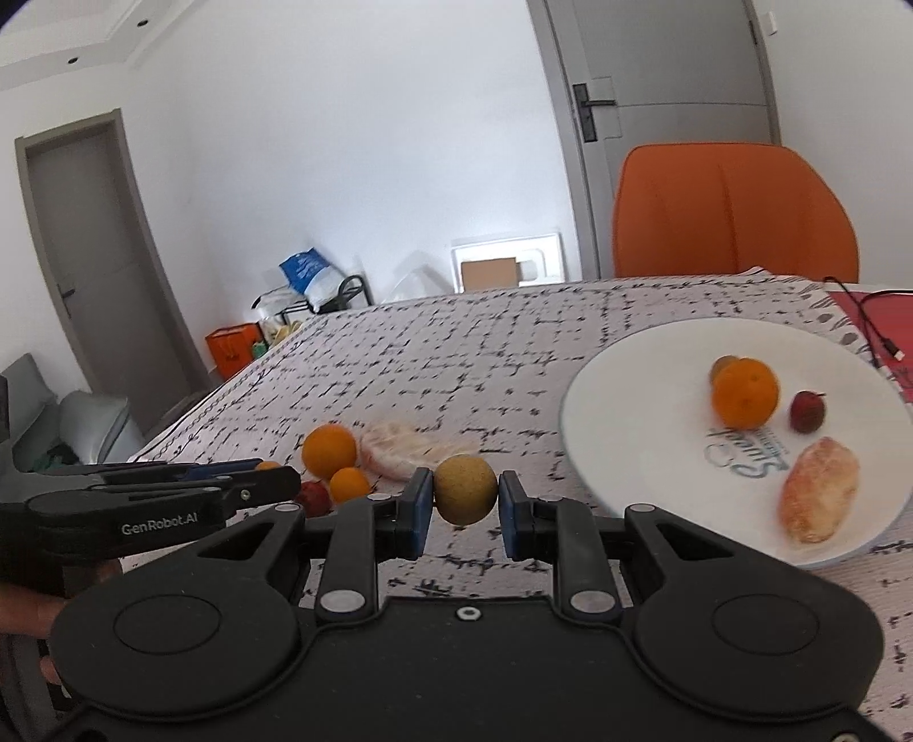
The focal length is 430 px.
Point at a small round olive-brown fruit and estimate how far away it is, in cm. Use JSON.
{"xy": [464, 480], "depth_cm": 12.4}
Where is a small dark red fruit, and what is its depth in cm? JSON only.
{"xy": [806, 410], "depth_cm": 18.7}
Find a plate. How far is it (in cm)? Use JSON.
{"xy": [642, 431], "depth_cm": 23.1}
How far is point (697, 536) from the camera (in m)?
0.07
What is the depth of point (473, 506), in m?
0.12
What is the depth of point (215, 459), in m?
0.32
